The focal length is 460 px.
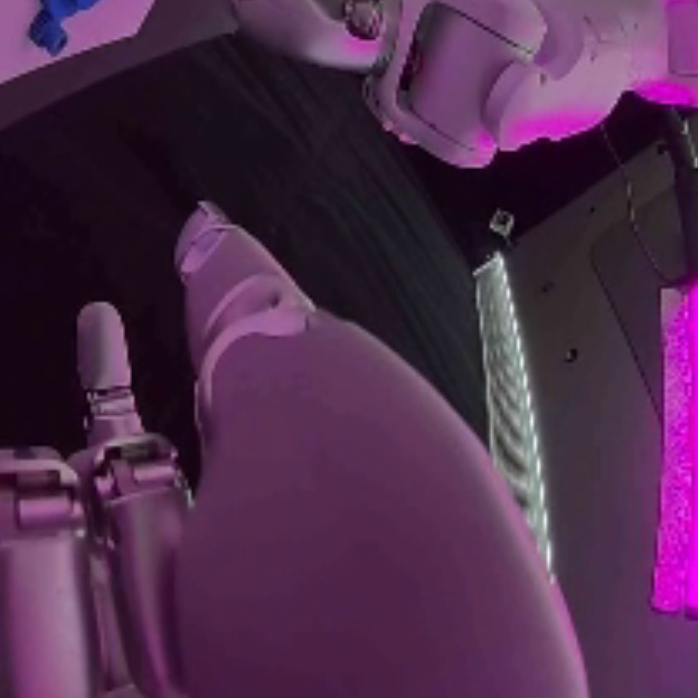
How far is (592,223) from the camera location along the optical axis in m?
2.468

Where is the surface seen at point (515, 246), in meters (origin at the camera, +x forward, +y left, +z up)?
(2.924, -1.100, 0.538)

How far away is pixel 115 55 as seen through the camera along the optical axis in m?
0.386

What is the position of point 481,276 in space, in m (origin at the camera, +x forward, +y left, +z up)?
(2.926, -0.864, 0.376)

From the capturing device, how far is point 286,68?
156.3 centimetres

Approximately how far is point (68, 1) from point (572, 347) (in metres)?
2.183

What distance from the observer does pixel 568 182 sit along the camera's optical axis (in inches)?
107.06

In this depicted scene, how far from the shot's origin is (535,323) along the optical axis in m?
2.315

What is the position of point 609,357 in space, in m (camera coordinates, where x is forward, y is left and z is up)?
(1.828, -1.121, -0.007)

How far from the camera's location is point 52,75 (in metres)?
0.297

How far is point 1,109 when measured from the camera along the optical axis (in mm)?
260

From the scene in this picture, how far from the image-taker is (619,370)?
1.748 meters

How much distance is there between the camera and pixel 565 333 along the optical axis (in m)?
2.105
